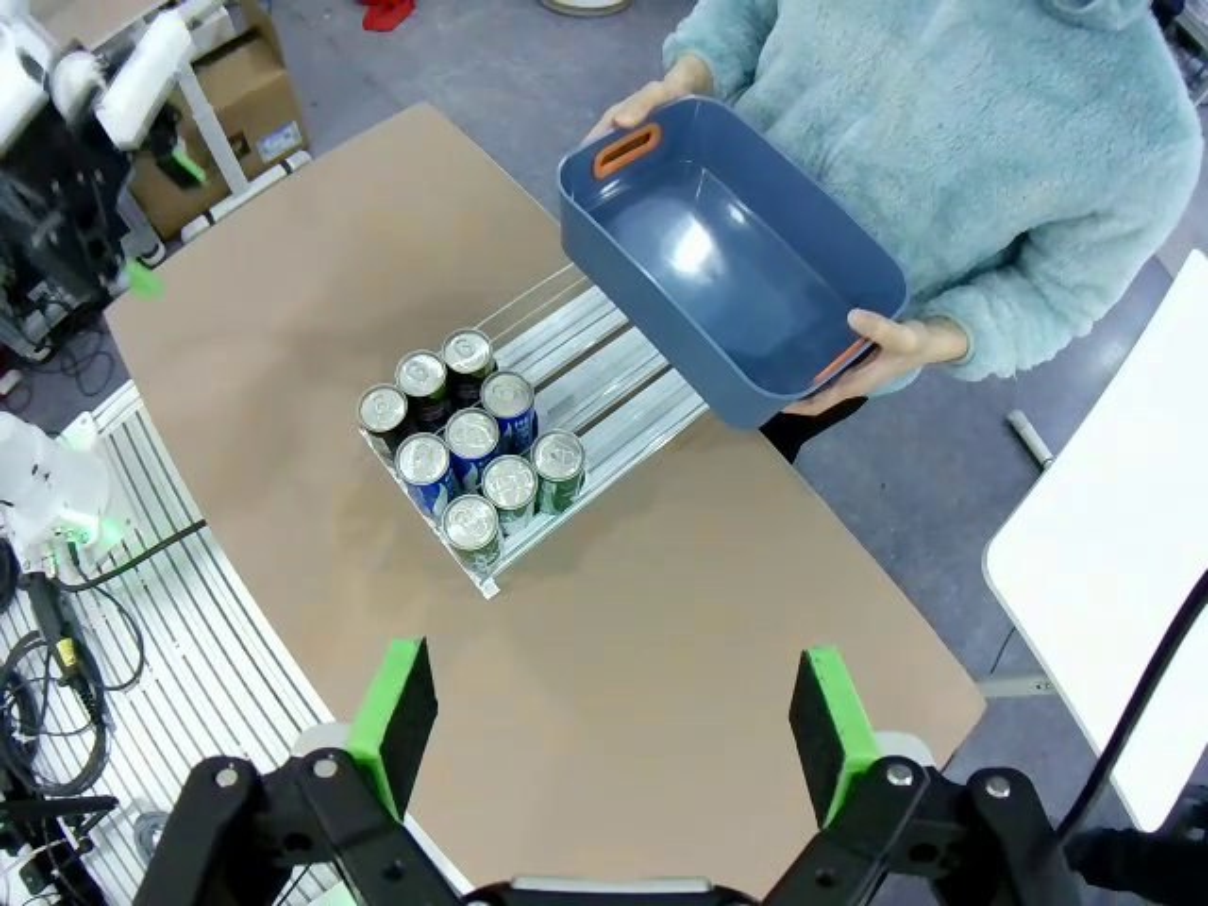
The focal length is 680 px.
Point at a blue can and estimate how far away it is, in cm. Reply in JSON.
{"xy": [421, 461], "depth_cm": 62.0}
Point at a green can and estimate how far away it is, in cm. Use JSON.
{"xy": [559, 457], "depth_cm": 63.5}
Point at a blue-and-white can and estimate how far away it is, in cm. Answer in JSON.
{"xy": [472, 435], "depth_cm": 63.2}
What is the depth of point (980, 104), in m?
0.44
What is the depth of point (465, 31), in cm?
211.7
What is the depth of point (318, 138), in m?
1.92
